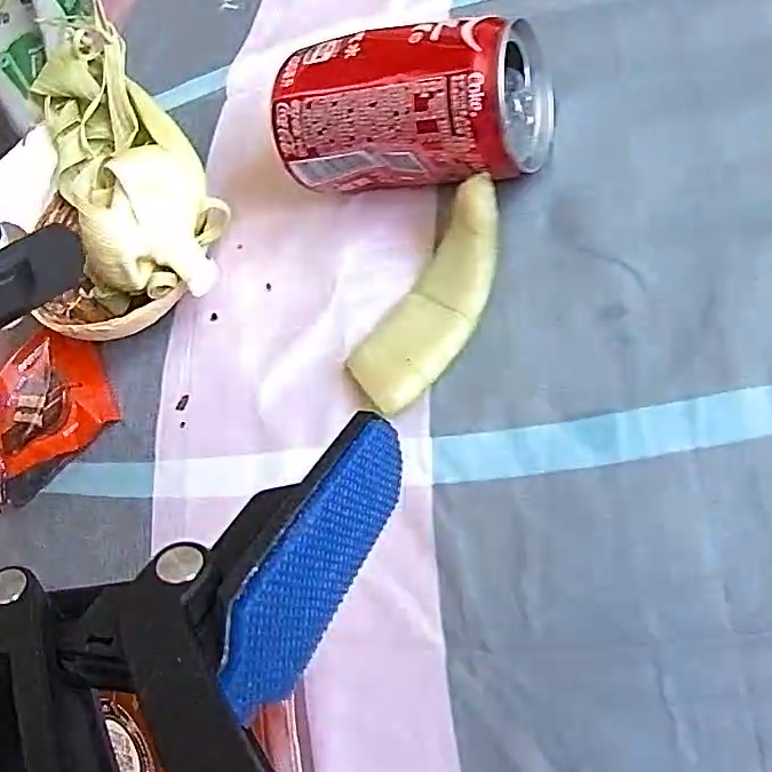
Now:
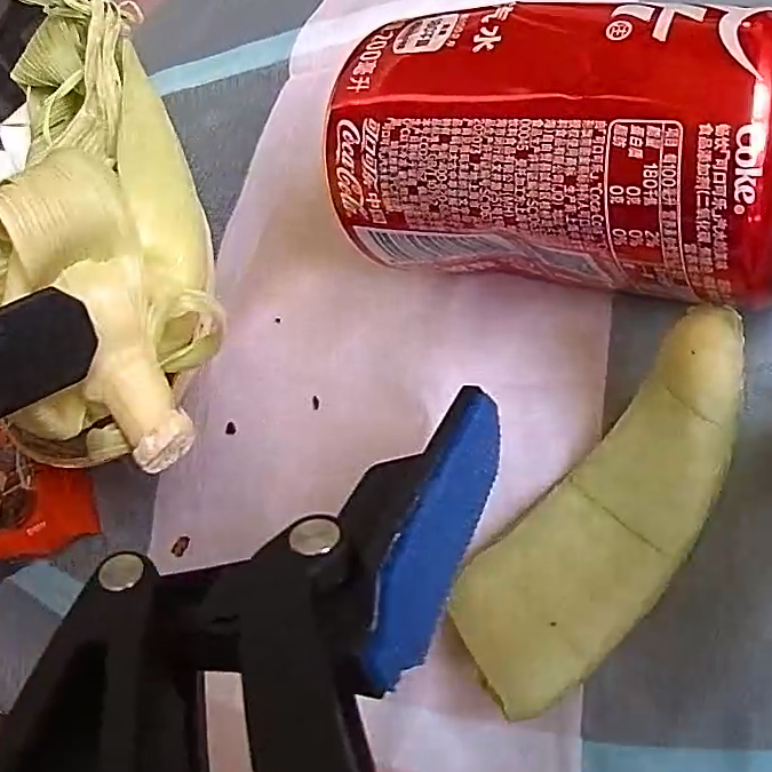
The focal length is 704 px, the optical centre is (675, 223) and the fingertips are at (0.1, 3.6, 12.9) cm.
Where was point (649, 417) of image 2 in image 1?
[453, 244]
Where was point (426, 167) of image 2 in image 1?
[326, 119]
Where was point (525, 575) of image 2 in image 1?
[391, 339]
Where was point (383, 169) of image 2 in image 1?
[304, 125]
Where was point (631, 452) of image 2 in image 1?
[444, 264]
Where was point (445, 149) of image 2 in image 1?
[335, 108]
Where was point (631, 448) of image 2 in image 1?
[444, 262]
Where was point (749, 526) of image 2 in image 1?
[514, 303]
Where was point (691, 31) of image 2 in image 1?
[448, 33]
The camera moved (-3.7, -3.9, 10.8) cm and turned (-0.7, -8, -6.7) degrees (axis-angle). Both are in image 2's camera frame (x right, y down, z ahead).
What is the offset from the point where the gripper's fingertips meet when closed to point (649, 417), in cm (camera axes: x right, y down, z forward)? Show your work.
In image 1: (453, 244)
Lens distortion: small
With the camera's turn undone = (453, 244) rotated by (0.7, 8, 6.7) degrees = (557, 215)
Parallax in y = 215 - 417 = -202 px
Pixels from centre = 215 - 223 = -8 px
Depth = (focal length · move down - pixels from centre · move ahead) / parallax = (704 · (-3.9) - (-8) · 10.8) / (-202) = (-2745.6 - (-86.4)) / (-202) = -2659.2 / (-202) = 13.2 cm
Right of the camera = (x - centre x) · depth / focal length = (649 - 675) · 13.2 / 704 = -0.5 cm
Down from the camera = (y - centre y) · depth / focal length = (417 - 223) · 13.2 / 704 = 3.6 cm
From the fingertips = (right, down, depth) - fingertips = (-0.5, 3.6, 13.2) - (0.1, 3.6, 12.9) = (-0.6, 0.0, 0.3) cm
Between the fingers? yes
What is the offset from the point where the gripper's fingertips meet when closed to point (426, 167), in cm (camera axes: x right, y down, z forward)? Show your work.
In image 1: (326, 119)
Lens distortion: too large to triangulate
Estimated depth ≈ 11.9 cm
Right of the camera ≈ -4.4 cm
Down from the camera ≈ -1.0 cm
From the fingertips = (right, down, depth) - fingertips = (-4.4, -1.0, 11.9) - (0.1, 3.6, 12.9) = (-4.5, -4.6, -1.0) cm
Between the fingers? no
